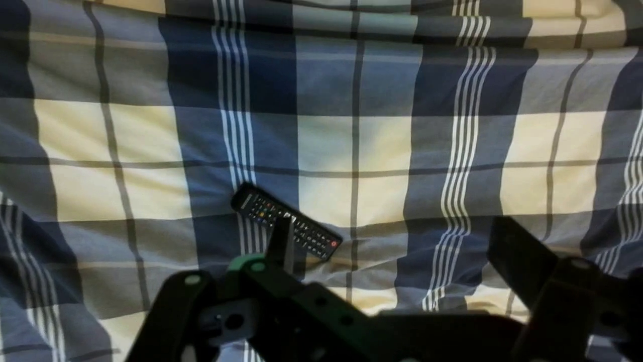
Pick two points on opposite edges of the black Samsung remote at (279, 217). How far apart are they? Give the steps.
True size ≈ 16.8 cm
Endpoints: (235, 193), (335, 249)
Size in pixels = √((335 − 235)² + (249 − 193)²) = 115 px
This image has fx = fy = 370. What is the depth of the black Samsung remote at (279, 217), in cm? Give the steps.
Distance from the camera = focal length × true size / size in pixels = 370 × 16.8 / 115 = 54.1 cm
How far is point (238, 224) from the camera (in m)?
0.53
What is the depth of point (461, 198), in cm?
56.4
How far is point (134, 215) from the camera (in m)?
0.49
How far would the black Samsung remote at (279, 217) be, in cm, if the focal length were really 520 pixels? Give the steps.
Distance from the camera = focal length × true size / size in pixels = 520 × 16.8 / 115 = 76.0 cm
